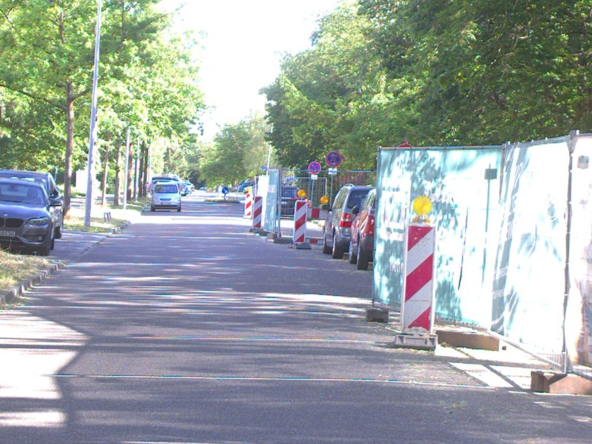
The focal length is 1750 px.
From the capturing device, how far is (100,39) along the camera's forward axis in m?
58.4

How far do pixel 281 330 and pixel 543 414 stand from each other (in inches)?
248

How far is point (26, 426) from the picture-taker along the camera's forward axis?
11.0 m

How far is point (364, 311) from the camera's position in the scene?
21.5m

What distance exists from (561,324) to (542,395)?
83cm

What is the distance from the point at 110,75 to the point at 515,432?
1908 inches

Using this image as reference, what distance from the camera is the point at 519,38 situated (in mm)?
34060

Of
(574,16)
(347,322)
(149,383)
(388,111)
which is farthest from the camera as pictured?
(388,111)

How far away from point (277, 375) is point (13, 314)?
650 centimetres

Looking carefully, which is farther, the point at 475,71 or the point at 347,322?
the point at 475,71

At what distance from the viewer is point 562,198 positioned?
14386 millimetres

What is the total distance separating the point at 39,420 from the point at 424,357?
5.63 m

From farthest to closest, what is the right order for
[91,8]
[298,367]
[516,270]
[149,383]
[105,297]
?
[91,8], [105,297], [516,270], [298,367], [149,383]

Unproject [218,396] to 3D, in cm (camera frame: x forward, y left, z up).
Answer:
(1268, 56, -125)

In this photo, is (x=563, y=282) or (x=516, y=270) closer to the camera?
(x=563, y=282)

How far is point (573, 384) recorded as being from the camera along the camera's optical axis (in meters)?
13.5

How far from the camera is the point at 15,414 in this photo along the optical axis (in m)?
11.5

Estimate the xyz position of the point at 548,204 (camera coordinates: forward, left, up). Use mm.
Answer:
(14953, -2152, 148)

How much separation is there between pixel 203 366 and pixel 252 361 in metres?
0.63

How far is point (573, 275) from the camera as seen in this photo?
45.4 ft

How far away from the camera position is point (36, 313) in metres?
19.9

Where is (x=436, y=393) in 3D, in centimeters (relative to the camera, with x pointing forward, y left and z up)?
(1330, -106, -129)

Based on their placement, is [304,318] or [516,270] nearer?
[516,270]
